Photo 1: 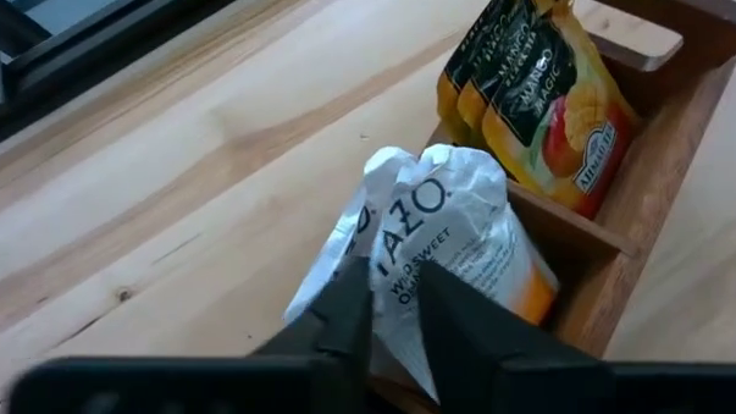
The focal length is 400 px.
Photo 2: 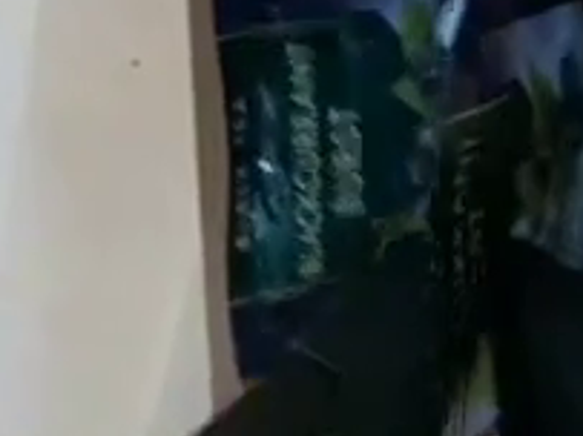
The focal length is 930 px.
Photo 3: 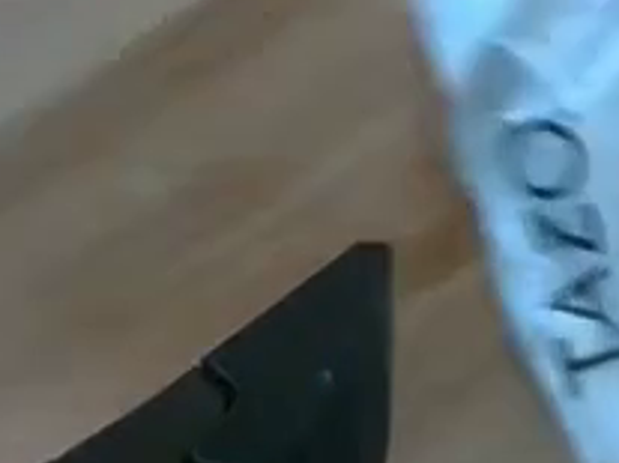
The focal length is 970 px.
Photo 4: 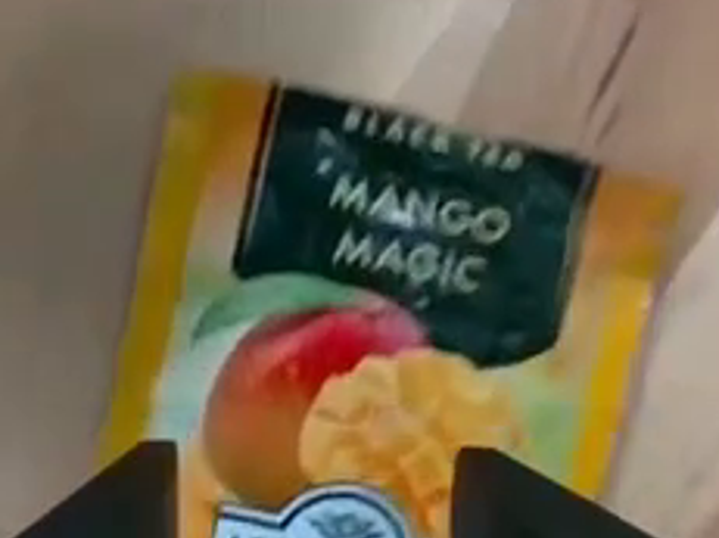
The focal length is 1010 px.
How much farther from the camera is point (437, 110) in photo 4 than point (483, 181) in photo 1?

0.020m

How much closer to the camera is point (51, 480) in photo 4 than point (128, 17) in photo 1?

0.080m

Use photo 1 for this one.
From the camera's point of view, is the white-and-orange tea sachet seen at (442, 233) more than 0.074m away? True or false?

true

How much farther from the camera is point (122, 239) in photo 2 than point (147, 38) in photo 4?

0.078m

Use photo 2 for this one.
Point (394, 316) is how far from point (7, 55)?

0.138m

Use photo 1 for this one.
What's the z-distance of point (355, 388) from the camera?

0.066m

